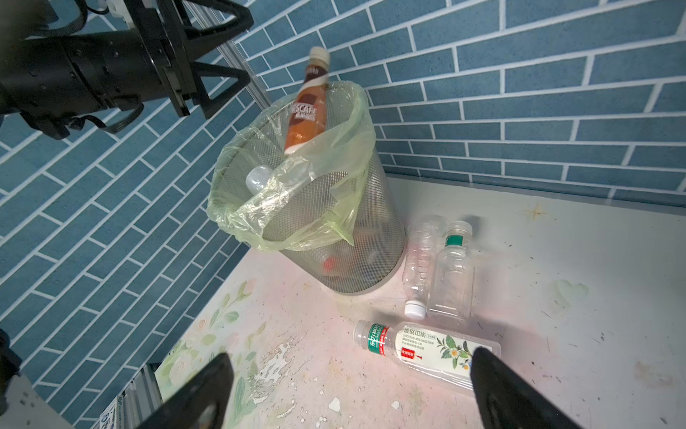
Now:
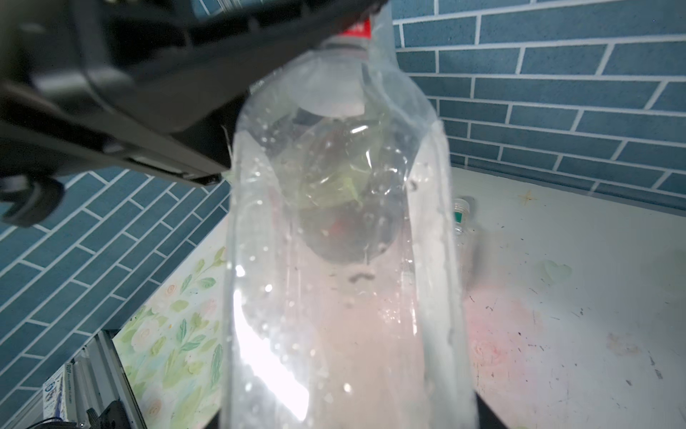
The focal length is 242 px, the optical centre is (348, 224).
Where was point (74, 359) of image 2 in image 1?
[124, 392]
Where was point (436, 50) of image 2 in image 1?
[421, 82]
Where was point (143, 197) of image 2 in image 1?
[176, 242]
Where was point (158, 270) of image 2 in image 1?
[191, 306]
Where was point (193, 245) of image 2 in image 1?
[221, 280]
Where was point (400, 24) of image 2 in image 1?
[384, 63]
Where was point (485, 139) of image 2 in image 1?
[484, 156]
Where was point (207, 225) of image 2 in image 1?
[232, 261]
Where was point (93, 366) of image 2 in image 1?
[138, 398]
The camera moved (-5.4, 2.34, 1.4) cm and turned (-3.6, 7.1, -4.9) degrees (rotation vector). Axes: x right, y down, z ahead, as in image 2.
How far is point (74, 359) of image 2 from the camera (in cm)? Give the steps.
Match in image 1: (124, 392)
Lens distortion: small, but non-square pixels can throw off triangulation
Depth ≈ 56.0 cm
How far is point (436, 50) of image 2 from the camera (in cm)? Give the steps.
Match in image 1: (421, 82)
Lens distortion: small, but non-square pixels can throw off triangulation
Depth ≈ 41.2 cm
